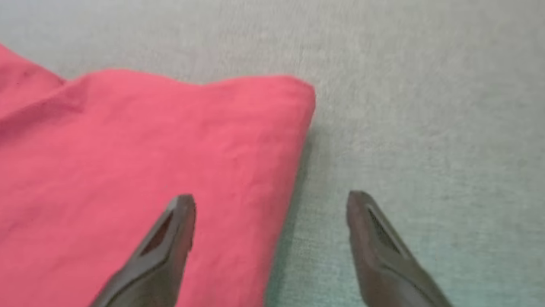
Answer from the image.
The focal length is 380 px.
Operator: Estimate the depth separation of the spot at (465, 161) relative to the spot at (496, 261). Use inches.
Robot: approximately 1.1 inches
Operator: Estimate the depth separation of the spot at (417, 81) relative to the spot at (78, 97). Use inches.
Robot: approximately 1.2 inches
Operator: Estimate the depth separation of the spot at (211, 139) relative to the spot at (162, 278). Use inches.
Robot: approximately 2.7 inches
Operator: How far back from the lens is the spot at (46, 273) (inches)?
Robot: approximately 5.0 inches
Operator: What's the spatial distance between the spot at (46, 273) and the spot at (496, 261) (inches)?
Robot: approximately 6.4 inches
